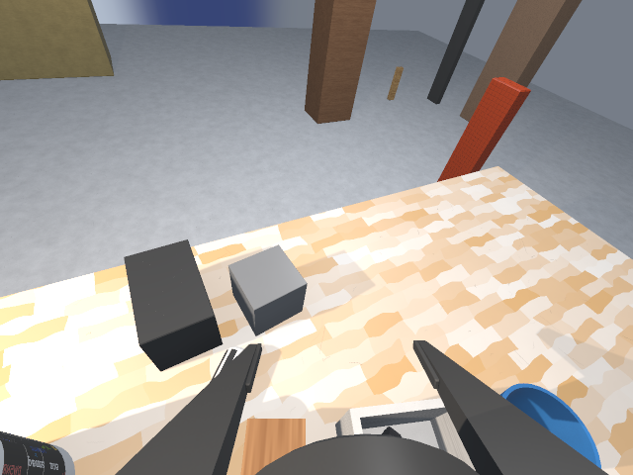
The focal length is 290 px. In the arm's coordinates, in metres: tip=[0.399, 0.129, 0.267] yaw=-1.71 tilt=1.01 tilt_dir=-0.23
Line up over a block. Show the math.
Block: at (270, 441)
Spot straight below the gripper: (304, 416)
Gap right in the image ≈ -0.031 m
Gap up in the image ≈ -0.026 m
Image right, in the arm's axes = (cos(yaw), sin(yaw)) = (cos(-1.71), sin(-1.71)) = (-0.139, -0.990)
Image up, in the arm's axes = (-sin(yaw), cos(yaw)) = (0.990, -0.139)
Move = gap right * image right + gap up * image up = -0.031 * (-0.139, -0.990) + (-0.026) * (0.990, -0.139) = (-0.021, 0.034) m
Target = tip + move = (0.399, 0.129) + (-0.021, 0.034) = (0.378, 0.163) m
Distance to move = sqrt((-0.021)^2 + 0.034^2) = 0.040 m
Lined up already (within 0.02 m)? 0.040 >= 0.02, so no
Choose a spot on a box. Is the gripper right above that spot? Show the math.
Box: at (170, 305)
Spot straight below the gripper: (304, 416)
Gap right in the image ≈ -0.128 m
Gap up in the image ≈ 0.073 m
Image right, in the arm's axes = (cos(yaw), sin(yaw)) = (cos(-1.71), sin(-1.71)) = (-0.139, -0.990)
Image up, in the arm's axes = (-sin(yaw), cos(yaw)) = (0.990, -0.139)
Move = gap right * image right + gap up * image up = -0.128 * (-0.139, -0.990) + 0.073 * (0.990, -0.139) = (0.090, 0.117) m
Target = tip + move = (0.399, 0.129) + (0.090, 0.117) = (0.489, 0.246) m
Distance to move = sqrt(0.090^2 + 0.117^2) = 0.148 m
Lined up (within 0.02 m)? 0.148 >= 0.02, so no
